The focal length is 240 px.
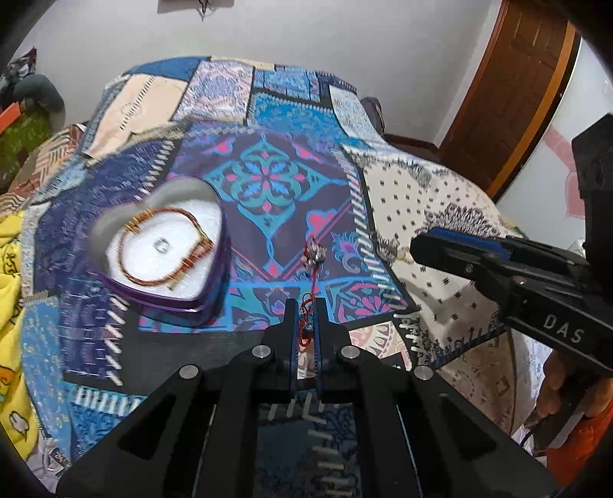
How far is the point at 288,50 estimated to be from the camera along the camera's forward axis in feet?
3.299

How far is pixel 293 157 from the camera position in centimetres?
23.3

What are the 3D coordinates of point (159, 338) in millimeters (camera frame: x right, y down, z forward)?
(-88, 54, 112)

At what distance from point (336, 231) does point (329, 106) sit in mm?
520

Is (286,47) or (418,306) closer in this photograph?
(418,306)

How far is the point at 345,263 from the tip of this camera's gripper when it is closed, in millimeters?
74

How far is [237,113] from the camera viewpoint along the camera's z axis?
17.45 inches

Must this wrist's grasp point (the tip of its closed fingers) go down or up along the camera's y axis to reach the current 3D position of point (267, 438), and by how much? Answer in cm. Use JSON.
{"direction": "down", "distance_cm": 6.4}

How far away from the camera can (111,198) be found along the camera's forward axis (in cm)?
15.4

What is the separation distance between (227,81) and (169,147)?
427 mm

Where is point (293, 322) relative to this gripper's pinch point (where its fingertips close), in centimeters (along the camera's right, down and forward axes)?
(-0.6, -0.2, -3.2)

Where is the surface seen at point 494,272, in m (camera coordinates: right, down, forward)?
(0.084, 0.012, 0.080)

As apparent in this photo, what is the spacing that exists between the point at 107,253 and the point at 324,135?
0.447 m

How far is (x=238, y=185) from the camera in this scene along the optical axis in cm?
20.0

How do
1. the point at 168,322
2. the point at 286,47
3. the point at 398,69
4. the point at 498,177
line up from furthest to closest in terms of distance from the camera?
the point at 398,69
the point at 286,47
the point at 498,177
the point at 168,322

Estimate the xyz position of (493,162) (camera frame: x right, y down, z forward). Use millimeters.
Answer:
(1431, -647, 1308)

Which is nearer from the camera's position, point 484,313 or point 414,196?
point 484,313

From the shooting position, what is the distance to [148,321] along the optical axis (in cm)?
11.6

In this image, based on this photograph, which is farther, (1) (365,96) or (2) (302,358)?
(1) (365,96)

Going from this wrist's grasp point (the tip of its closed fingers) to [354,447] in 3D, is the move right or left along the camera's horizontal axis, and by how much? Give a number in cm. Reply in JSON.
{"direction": "right", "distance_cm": 2.7}

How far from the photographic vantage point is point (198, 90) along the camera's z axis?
0.445 m

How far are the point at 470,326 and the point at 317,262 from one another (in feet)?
0.506

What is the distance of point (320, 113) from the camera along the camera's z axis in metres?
0.539

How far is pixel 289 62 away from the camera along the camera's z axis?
107.3 cm

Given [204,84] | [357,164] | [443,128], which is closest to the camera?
[357,164]

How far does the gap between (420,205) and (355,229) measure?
0.376 ft

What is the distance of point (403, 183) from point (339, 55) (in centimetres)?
137.1
